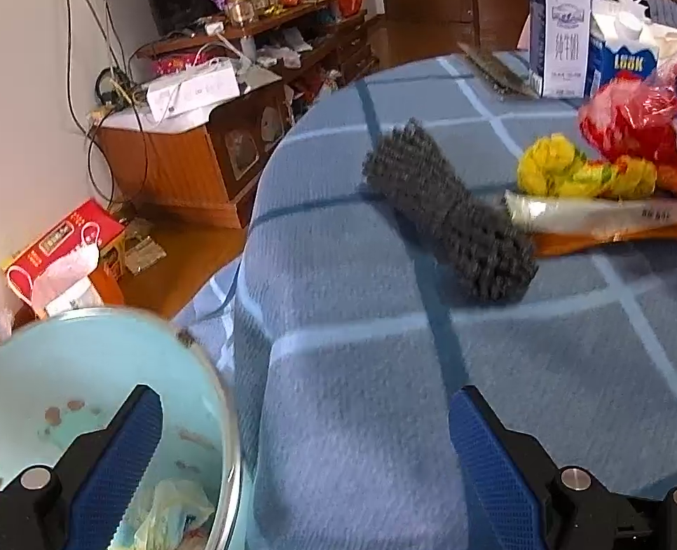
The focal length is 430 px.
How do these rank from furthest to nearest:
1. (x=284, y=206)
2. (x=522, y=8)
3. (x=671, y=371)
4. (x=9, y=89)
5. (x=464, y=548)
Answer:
(x=522, y=8) > (x=9, y=89) > (x=284, y=206) > (x=671, y=371) > (x=464, y=548)

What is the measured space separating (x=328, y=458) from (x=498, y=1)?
3.667 m

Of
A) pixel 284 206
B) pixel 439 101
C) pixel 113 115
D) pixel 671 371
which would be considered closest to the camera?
pixel 671 371

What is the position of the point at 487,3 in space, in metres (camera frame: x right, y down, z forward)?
(1.231, -2.159, 2.817)

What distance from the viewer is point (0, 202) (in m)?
0.953

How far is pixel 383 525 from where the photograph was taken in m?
0.131

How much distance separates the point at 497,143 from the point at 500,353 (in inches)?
8.19

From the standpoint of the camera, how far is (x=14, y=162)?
97.2cm

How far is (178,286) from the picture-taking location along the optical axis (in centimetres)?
116.5

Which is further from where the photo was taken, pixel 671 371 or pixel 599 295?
pixel 599 295

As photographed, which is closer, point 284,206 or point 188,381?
point 188,381

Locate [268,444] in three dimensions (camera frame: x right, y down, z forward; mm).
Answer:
(-29, 72, 171)

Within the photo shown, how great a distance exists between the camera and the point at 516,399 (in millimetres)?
153

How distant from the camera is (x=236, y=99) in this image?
1178mm

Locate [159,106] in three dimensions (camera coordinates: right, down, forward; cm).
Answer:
(-46.2, -44.6, 100.4)

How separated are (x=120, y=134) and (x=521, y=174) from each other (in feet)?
4.185

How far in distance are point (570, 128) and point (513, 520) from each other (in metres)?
0.360

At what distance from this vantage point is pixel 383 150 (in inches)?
9.99

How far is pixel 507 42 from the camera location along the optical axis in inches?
116.08

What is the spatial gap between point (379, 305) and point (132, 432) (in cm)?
13.0

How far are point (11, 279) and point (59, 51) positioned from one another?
73.2cm

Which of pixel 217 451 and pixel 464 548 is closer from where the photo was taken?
pixel 464 548

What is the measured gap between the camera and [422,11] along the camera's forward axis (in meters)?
3.451
